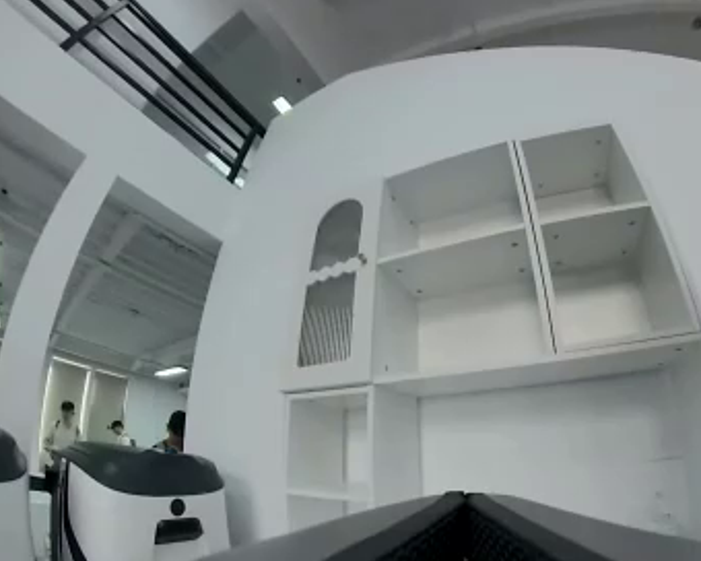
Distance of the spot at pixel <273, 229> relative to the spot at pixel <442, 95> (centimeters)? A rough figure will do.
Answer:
109
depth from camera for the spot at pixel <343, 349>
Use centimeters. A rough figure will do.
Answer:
75
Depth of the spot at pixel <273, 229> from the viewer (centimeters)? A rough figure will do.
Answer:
174
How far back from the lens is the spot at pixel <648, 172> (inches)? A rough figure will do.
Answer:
27
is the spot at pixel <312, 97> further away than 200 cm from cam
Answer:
Yes
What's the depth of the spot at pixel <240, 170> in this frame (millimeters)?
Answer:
2556
